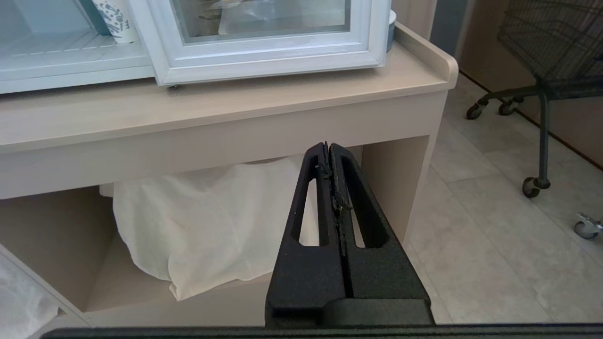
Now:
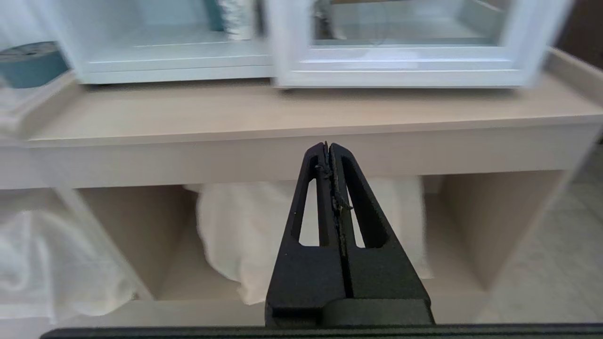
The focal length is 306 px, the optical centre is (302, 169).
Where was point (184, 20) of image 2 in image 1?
[74, 26]
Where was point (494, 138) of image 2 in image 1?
[360, 113]
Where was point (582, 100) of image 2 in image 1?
[428, 74]
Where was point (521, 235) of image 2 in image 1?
[413, 197]
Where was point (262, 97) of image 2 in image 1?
[148, 96]
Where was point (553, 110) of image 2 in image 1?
[403, 83]
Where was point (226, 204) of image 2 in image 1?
[141, 204]
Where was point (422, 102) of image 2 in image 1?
[295, 86]
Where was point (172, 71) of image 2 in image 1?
[55, 78]
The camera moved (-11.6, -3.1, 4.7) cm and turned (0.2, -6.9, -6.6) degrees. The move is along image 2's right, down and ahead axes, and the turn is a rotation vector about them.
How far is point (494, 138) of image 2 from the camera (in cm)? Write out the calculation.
Match in image 1: (360, 113)
Lens distortion: small
Corrected for the turn = (360, 113) rotated by (-0.2, 6.9, 6.6) degrees = (405, 122)
Shift in x = 405 - 494 = -89 px
Pixels from centre = 405 - 302 = 103 px
Depth = (focal length * move right - pixels from centre * move ahead) / shift = (306 * (-11.6) - 103 * 4.7) / (-89) = (-3549.6 - 484.1) / (-89) = -4033.7 / (-89) = 45.3 cm
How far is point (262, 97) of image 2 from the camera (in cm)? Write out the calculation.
Match in image 1: (148, 96)
Lens distortion: small
Corrected for the turn = (148, 96) rotated by (-0.2, 6.9, 6.6) degrees = (200, 86)
Shift in x = 200 - 262 = -62 px
Pixels from centre = 200 - 302 = -102 px
Depth = (focal length * move right - pixels from centre * move ahead) / shift = (306 * (-11.6) - (-102) * 4.7) / (-62) = (-3549.6 - (-479.4)) / (-62) = -3070.2 / (-62) = 49.5 cm
